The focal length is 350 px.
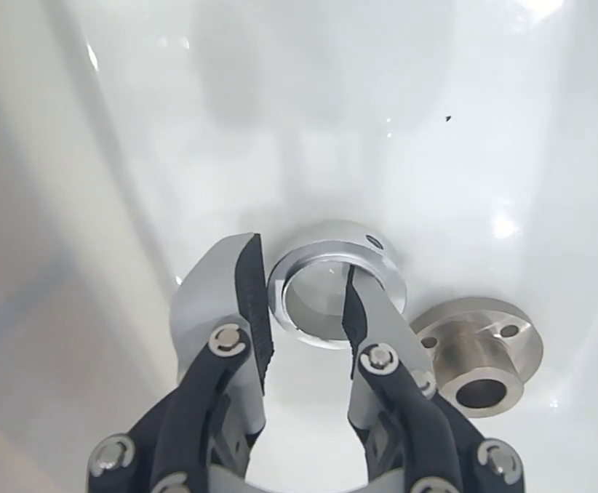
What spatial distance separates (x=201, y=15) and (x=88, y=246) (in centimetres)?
9.2

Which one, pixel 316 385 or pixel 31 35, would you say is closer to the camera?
pixel 31 35

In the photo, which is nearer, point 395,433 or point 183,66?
point 395,433

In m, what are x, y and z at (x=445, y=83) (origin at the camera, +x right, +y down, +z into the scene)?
(0.041, -0.046, 0.098)

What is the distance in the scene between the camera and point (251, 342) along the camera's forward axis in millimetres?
88

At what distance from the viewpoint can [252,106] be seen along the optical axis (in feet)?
0.351

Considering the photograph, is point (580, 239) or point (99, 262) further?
point (99, 262)

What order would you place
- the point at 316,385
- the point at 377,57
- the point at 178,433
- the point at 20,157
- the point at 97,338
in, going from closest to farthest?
the point at 178,433, the point at 377,57, the point at 20,157, the point at 97,338, the point at 316,385

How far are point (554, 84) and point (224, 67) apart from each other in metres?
0.093

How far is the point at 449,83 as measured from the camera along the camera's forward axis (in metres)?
0.098

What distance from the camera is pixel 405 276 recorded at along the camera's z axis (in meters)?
0.130

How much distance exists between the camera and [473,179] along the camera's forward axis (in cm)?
11.0

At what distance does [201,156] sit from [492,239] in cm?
10.3

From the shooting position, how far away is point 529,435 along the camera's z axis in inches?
6.61

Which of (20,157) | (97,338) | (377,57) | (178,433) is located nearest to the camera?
(178,433)

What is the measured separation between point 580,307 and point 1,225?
0.211m

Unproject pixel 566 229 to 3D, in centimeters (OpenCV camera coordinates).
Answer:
(9.1, -0.6, 11.4)

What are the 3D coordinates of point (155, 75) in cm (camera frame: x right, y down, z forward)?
(-4.3, -5.1, 10.6)

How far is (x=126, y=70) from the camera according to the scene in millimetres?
106

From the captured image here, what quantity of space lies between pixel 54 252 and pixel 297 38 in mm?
113

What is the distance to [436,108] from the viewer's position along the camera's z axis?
0.334 feet

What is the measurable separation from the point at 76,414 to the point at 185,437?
9.1 cm

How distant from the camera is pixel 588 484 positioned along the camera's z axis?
186 mm
